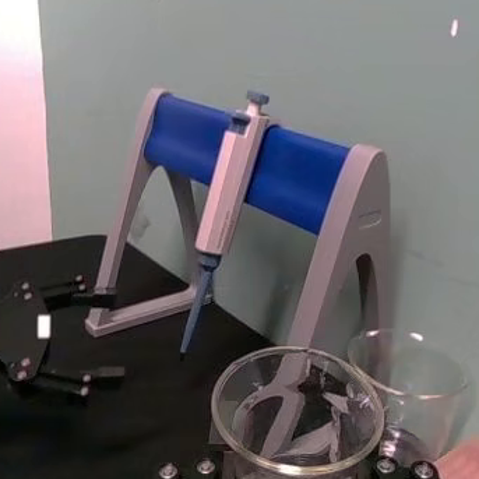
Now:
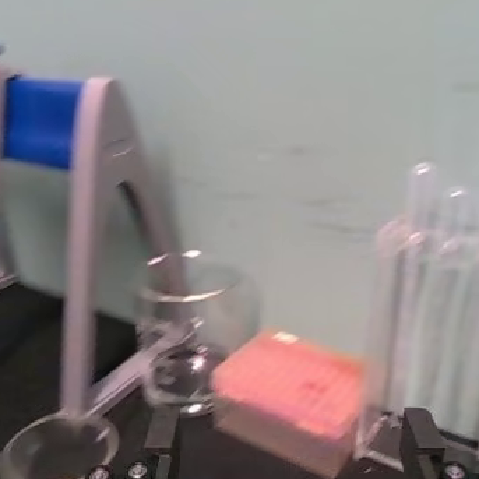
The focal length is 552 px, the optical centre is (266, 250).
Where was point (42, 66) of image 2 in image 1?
[289, 109]
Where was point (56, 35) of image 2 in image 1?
[311, 83]
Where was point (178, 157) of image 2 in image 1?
[414, 229]
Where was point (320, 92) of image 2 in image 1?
out of view
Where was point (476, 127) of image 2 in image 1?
out of view
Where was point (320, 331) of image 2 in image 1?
out of view
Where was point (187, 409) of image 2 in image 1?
out of view
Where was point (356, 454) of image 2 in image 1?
out of view
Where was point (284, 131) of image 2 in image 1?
out of view
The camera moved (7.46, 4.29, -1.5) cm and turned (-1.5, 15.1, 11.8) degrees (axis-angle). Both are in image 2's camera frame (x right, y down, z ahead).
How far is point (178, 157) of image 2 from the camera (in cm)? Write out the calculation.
In image 1: (414, 229)
Lens distortion: small
Corrected for the turn = (414, 229) rotated by (1.5, -15.1, -11.8) degrees = (258, 201)
Shift in x = 258 - 178 = 80 px
Pixels from centre = 258 - 266 = -8 px
Depth = (focal length * move right - pixels from centre * move ahead) / shift = (552 * 7.46 - (-8) * (-1.5)) / 80 = (4117.92 - 12) / 80 = 4105.92 / 80 = 51.3 cm
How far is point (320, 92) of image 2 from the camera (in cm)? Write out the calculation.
In image 1: out of view, so can't triangulate
Depth by eye: about 41.6 cm
